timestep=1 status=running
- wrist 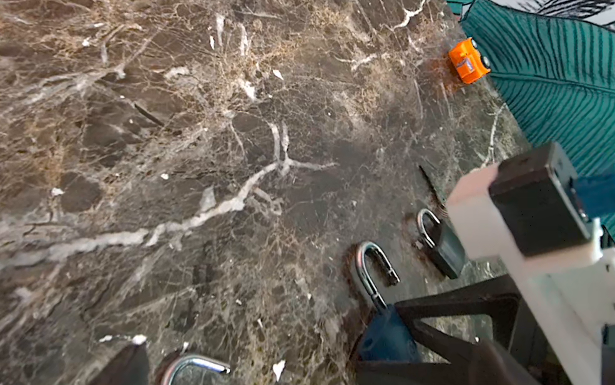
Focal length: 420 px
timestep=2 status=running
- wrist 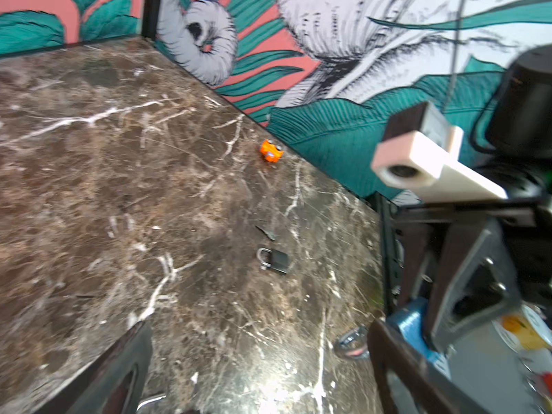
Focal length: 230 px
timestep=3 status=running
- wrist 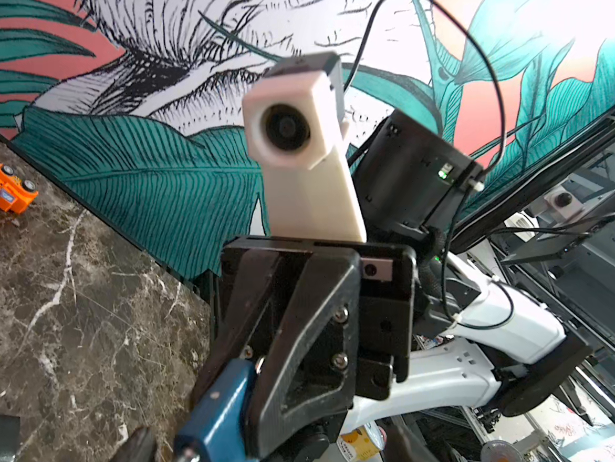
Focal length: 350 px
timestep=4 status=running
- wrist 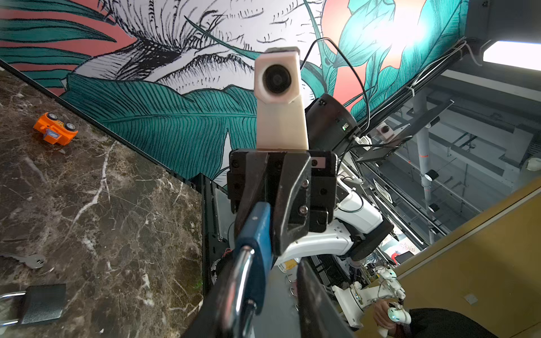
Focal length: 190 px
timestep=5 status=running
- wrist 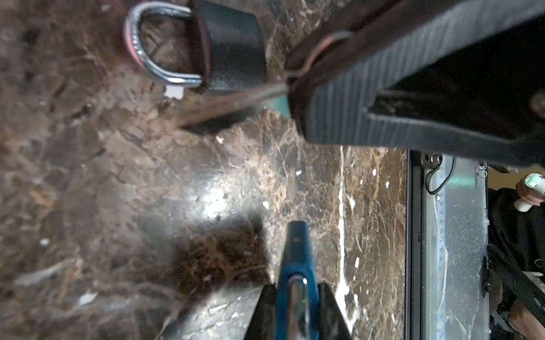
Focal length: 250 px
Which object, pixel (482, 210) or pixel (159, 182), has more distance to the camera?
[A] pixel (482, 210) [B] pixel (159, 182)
[A]
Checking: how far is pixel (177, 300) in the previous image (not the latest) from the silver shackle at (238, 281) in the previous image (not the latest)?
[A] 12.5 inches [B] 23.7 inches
[A]
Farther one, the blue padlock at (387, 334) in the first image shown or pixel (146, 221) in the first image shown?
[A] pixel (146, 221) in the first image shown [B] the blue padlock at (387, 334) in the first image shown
[B]
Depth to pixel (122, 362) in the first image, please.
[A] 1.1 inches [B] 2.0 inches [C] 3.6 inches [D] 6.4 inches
[C]
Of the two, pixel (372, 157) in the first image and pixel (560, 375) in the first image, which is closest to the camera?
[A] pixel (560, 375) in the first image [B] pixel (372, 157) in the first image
[A]
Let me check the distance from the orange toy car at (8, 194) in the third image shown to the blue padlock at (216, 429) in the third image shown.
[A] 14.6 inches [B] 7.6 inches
[A]
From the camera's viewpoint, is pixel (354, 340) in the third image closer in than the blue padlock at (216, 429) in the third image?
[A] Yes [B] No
[B]
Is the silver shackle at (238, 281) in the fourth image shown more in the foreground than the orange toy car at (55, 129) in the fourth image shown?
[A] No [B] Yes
[B]
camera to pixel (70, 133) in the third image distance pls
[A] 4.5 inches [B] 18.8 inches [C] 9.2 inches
[B]
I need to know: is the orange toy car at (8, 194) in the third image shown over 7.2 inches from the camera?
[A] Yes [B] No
[A]
